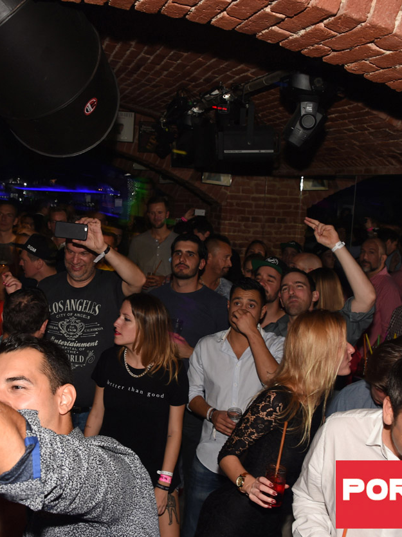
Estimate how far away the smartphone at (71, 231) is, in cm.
274.0
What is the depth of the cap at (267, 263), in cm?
333.0
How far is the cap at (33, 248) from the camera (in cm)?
360.0
